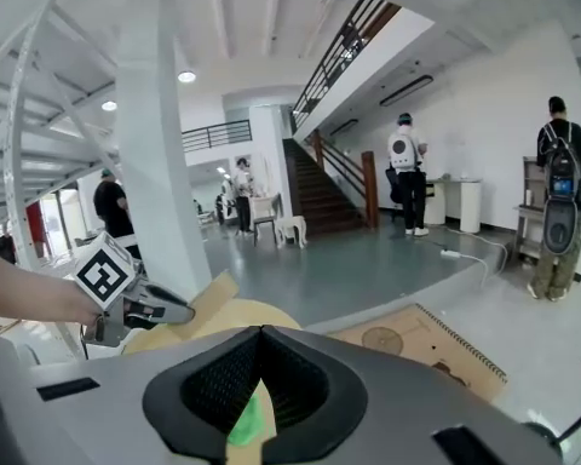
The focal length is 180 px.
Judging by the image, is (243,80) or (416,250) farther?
(243,80)

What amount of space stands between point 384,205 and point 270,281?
11.824 feet

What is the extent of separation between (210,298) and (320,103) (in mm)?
4456

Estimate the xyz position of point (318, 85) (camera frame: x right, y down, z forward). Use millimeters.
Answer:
(754, -3460, 3645)

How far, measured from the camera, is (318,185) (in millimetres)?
3850

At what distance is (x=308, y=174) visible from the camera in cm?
411.7

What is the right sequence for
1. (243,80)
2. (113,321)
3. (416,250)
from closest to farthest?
(113,321) < (416,250) < (243,80)

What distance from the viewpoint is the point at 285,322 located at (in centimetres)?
53.5

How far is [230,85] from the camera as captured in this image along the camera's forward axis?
14.864 feet

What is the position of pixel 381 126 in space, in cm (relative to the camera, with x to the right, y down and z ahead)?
(205.5, -230.5, 354.2)

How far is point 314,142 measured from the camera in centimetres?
443.6

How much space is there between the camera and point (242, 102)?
508.8 centimetres

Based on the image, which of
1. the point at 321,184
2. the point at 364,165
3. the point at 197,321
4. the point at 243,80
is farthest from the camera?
the point at 243,80

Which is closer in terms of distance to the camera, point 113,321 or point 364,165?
point 113,321

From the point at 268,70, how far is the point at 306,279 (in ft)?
20.256

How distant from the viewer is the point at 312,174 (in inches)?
162.14

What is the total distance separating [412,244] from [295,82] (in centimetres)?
584.1

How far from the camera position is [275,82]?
480.7 centimetres

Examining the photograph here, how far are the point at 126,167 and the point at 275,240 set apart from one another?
2553 mm

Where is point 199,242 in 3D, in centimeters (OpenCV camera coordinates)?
(-45.9, 5.3, 84.8)

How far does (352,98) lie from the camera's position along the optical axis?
2.796 meters

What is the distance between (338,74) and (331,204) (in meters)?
2.673

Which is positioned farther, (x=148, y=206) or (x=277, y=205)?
(x=277, y=205)
